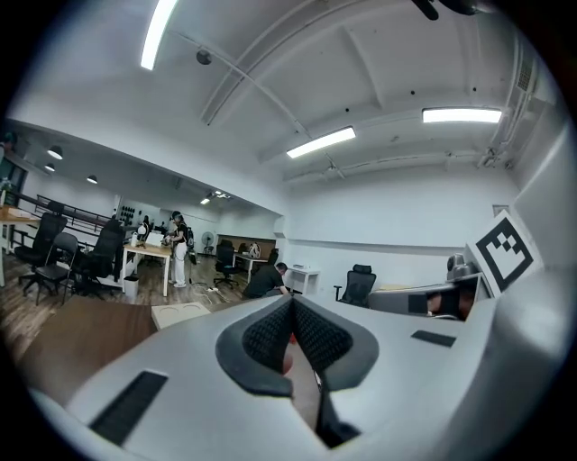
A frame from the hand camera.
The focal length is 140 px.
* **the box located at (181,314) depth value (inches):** 16
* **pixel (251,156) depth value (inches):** 111
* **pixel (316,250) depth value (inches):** 122
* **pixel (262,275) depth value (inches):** 76
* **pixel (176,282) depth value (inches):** 84
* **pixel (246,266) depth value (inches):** 176
